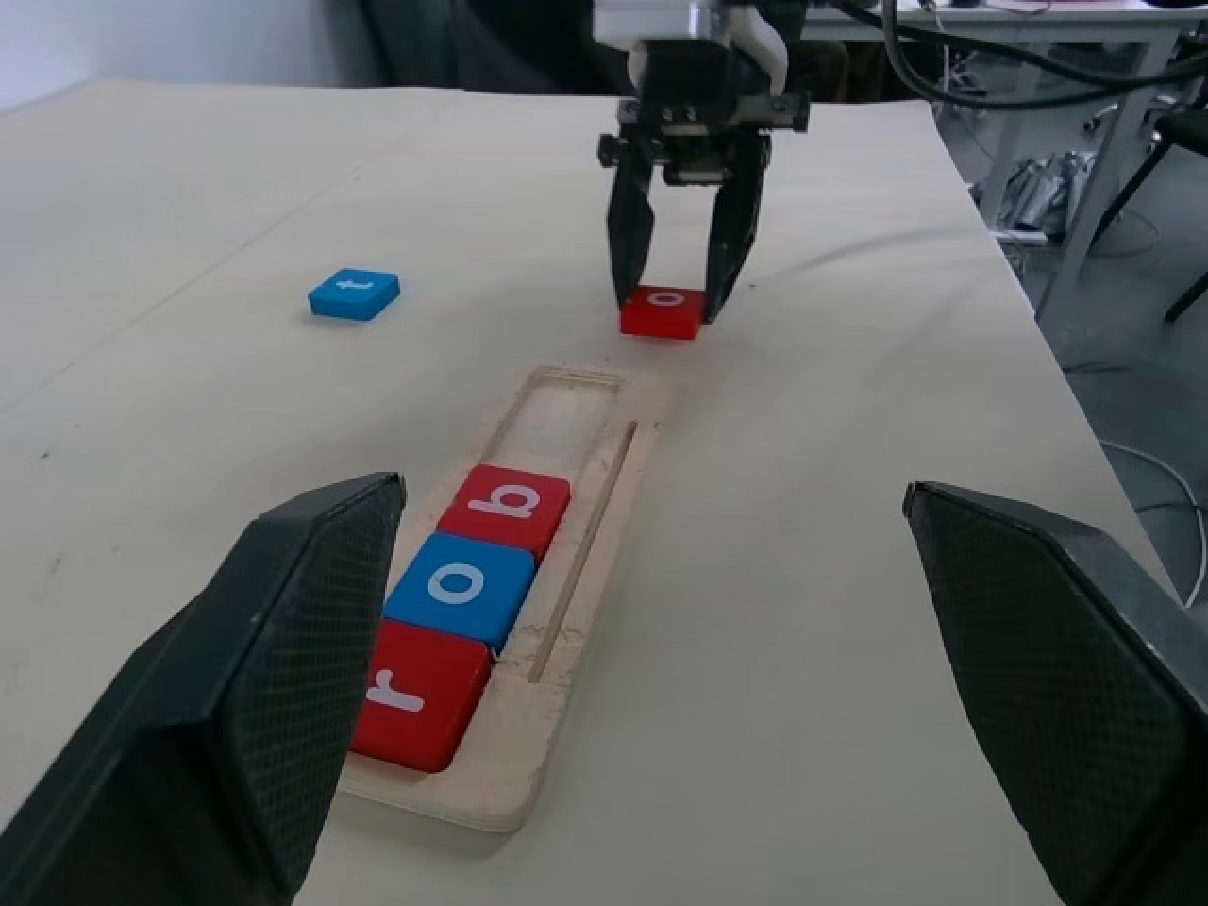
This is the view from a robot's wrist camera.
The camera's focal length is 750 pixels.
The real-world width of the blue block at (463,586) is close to 3.0 cm.
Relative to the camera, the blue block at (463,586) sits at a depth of 17.8 cm.
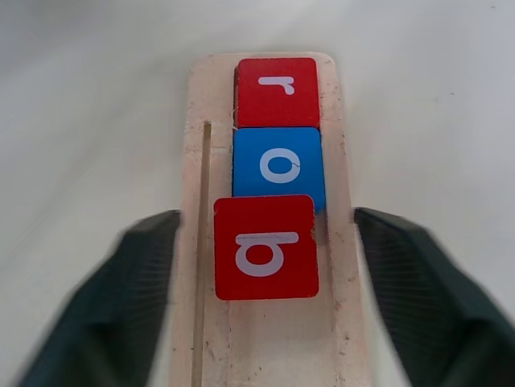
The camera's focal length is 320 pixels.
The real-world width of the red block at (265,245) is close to 3.1 cm.
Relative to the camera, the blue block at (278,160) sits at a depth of 11.0 cm.
